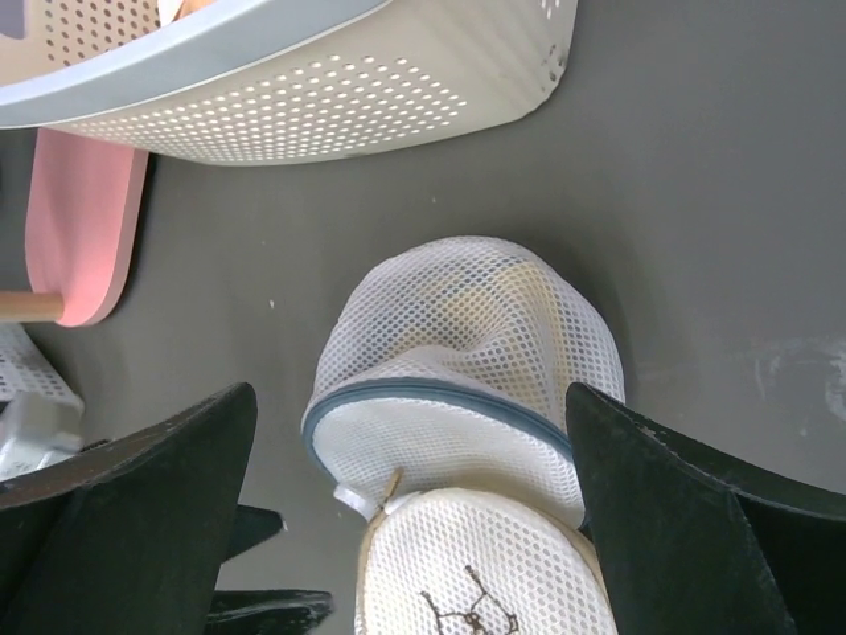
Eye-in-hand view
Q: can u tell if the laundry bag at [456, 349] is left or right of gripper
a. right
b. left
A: a. right
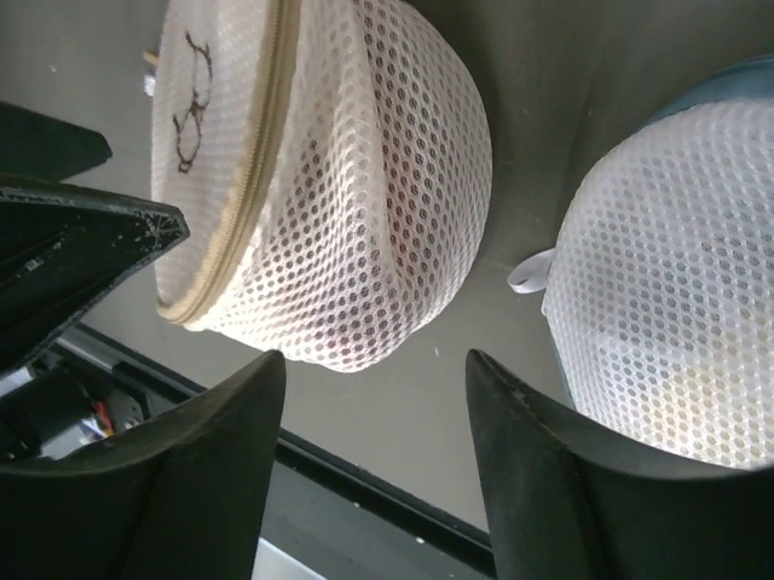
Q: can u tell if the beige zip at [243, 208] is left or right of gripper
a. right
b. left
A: b. left
